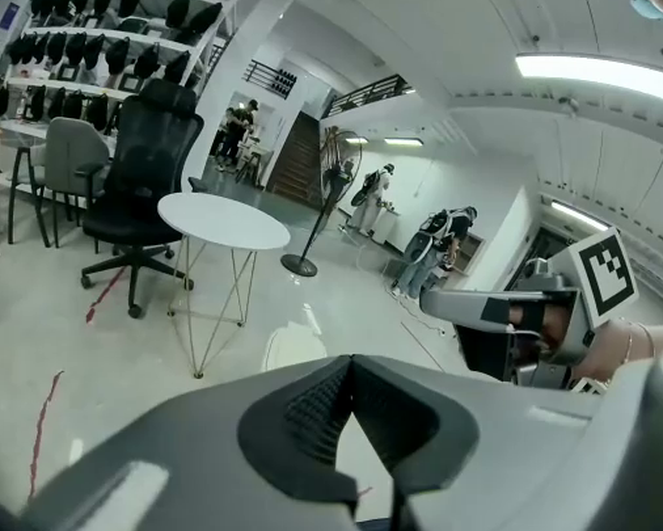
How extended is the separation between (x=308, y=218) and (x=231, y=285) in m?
2.031

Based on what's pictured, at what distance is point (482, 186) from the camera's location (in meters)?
2.641

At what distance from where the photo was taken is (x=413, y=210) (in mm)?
3884

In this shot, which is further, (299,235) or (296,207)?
(296,207)

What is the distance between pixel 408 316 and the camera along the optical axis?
7.295 feet

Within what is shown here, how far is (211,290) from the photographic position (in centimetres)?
124.0

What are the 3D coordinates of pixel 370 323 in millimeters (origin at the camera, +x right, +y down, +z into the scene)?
(349, 534, 1752)

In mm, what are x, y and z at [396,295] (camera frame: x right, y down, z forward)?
(897, 426, 2637)

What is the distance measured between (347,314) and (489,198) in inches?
116.28

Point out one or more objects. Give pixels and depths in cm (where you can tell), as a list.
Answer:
- bin [287, 345]: 62.6 cm
- black office chair [146, 176]

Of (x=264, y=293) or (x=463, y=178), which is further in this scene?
(x=463, y=178)

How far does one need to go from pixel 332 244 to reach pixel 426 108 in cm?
282.3

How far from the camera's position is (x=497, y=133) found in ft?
6.657

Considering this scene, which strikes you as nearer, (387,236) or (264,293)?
(264,293)

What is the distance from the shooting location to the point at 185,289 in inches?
43.77

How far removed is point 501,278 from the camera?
11.869 ft

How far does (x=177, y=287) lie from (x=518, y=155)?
4535 millimetres

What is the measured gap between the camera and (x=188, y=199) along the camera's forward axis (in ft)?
2.130
